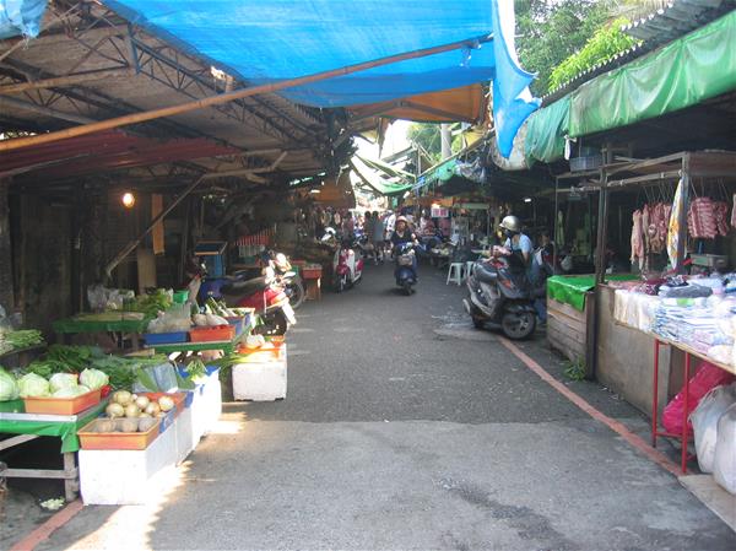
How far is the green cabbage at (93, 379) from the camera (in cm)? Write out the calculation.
Opposite edges: (78, 379), (108, 379)
Actual span ≈ 22.7 cm
Span in pixels = 108 - 78 = 30 px
Focal length ≈ 610 px
Distance from the camera = focal length · actual span / span in pixels = 610 · 22.7 / 30 = 461.6 cm
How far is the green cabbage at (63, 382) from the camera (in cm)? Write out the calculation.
Opposite edges: (49, 383), (78, 379)
Actual span ≈ 21.0 cm
Span in pixels = √((78 - 49)² + (383 - 379)²) = 29 px
Distance from the camera = focal length · actual span / span in pixels = 610 · 21.0 / 29 = 441.7 cm
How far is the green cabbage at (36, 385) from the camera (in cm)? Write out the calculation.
Opposite edges: (18, 385), (49, 385)
Actual span ≈ 21.7 cm
Span in pixels = 49 - 18 = 31 px
Distance from the camera = focal length · actual span / span in pixels = 610 · 21.7 / 31 = 427.0 cm
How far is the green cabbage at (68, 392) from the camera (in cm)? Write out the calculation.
Opposite edges: (51, 395), (89, 389)
Actual span ≈ 26.9 cm
Span in pixels = √((89 - 51)² + (395 - 389)²) = 38 px
Distance from the camera = focal length · actual span / span in pixels = 610 · 26.9 / 38 = 431.8 cm
